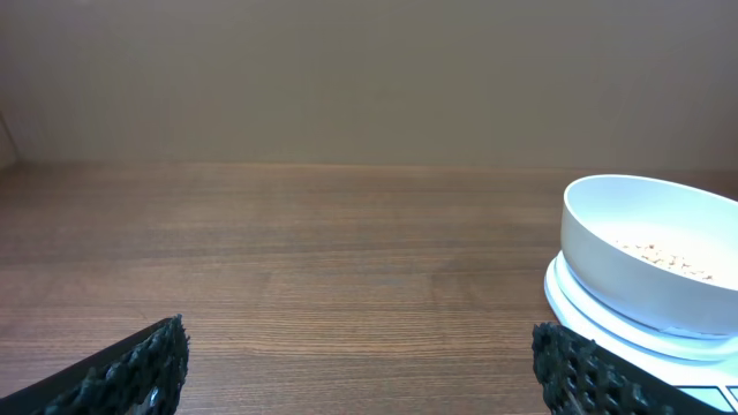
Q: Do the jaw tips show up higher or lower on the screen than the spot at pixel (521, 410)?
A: Higher.
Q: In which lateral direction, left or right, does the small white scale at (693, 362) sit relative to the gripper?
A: Right.
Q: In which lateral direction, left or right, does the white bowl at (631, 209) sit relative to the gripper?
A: Right.
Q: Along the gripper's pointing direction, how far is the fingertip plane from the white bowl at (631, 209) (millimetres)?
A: 256 millimetres.
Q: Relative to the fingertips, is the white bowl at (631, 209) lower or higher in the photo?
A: Higher.
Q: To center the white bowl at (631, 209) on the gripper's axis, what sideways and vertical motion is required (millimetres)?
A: Right: 255 millimetres, then down: 88 millimetres.
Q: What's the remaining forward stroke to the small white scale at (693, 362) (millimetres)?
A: 123 millimetres.
